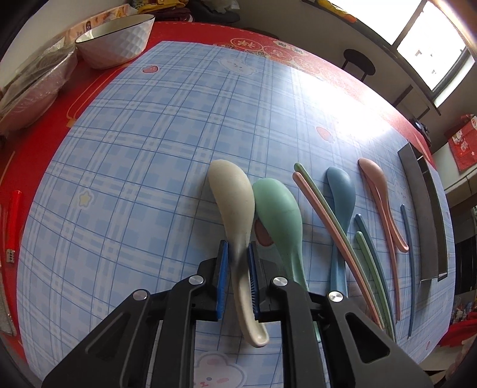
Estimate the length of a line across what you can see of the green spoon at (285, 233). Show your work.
True span: about 2.5 cm
Opposite edges: (272, 240), (302, 225)
Apparent span = sqrt((302 - 272)^2 + (240 - 225)^2) = 34 px
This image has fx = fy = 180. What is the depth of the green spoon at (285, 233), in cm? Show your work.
Depth = focal length * true span / apparent span = 180 * 2.5 / 34 = 13.2 cm
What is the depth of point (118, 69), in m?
0.191
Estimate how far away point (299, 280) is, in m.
0.128
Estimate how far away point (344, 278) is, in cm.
13.3
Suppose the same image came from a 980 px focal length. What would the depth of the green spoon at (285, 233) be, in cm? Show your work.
Depth = focal length * true span / apparent span = 980 * 2.5 / 34 = 72.1 cm
